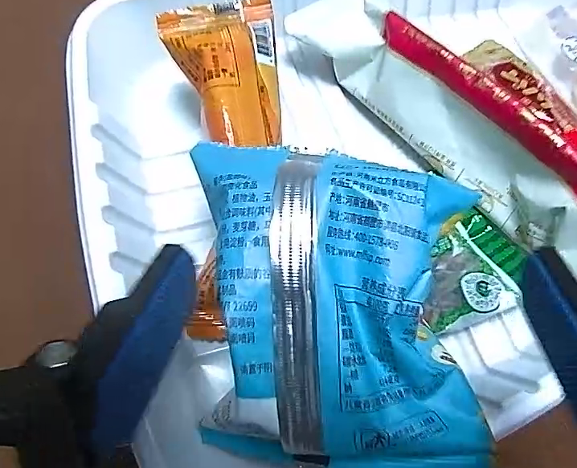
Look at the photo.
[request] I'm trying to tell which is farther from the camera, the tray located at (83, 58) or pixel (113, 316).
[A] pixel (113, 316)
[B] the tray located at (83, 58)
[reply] B
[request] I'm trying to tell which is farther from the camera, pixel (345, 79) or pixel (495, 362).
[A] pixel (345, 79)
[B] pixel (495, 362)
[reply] A
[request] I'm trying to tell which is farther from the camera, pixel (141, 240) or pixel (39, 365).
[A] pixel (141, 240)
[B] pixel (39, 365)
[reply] A
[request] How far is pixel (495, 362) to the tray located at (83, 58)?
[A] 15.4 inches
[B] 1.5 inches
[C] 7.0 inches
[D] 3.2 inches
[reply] C
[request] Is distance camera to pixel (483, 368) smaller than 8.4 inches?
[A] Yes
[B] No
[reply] A
